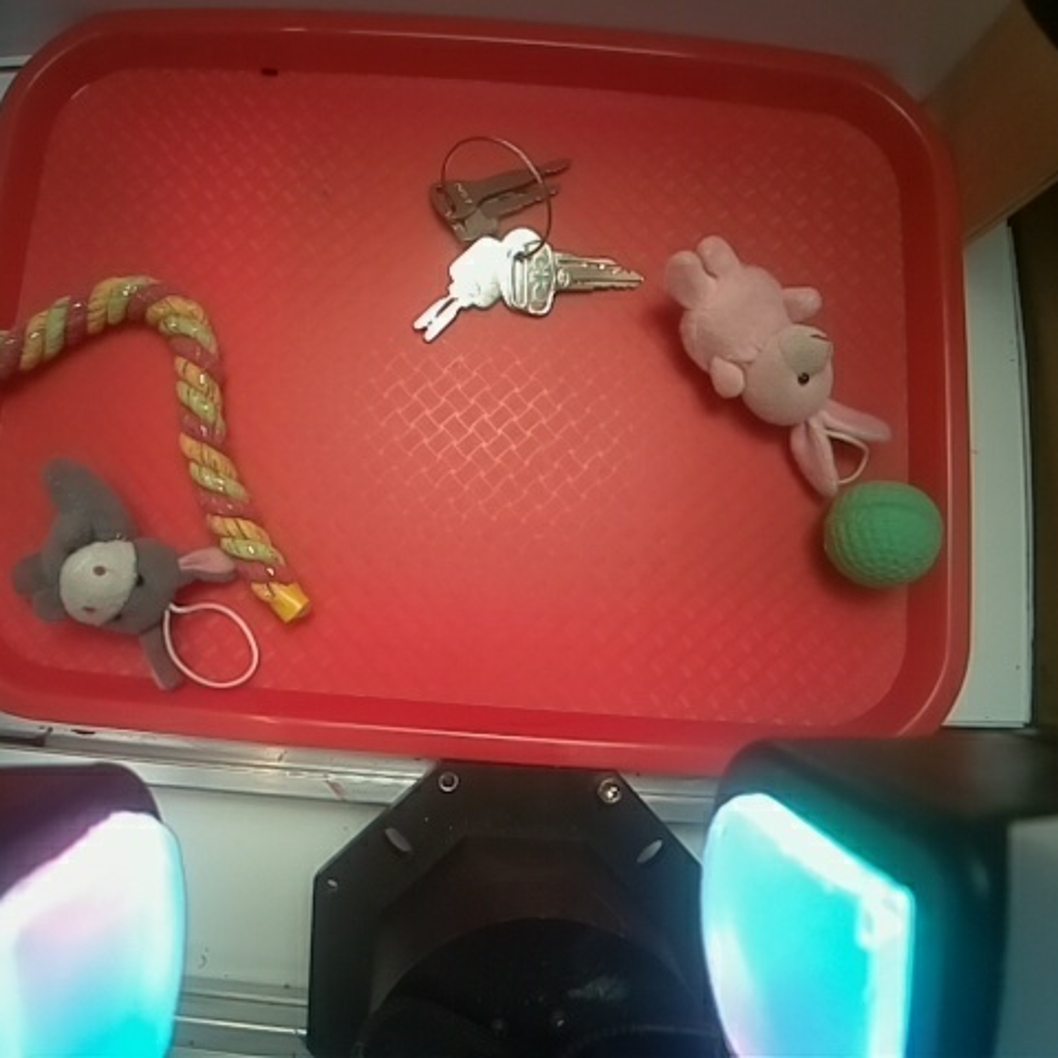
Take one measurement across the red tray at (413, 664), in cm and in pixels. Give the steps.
Physical span: about 37.1 cm
Opposite edges: (55, 360), (965, 426)
Span in the image = sqrt((965 - 55)^2 + (426 - 360)^2) = 912 px
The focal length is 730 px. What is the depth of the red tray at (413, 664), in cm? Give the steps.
Depth = focal length * physical span / span in the image = 730 * 37.1 / 912 = 29.7 cm
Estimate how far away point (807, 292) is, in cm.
26.8
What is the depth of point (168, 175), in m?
0.307
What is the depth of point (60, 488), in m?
0.266
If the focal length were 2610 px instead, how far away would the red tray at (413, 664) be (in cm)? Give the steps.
Depth = focal length * physical span / span in the image = 2610 * 37.1 / 912 = 106.2 cm
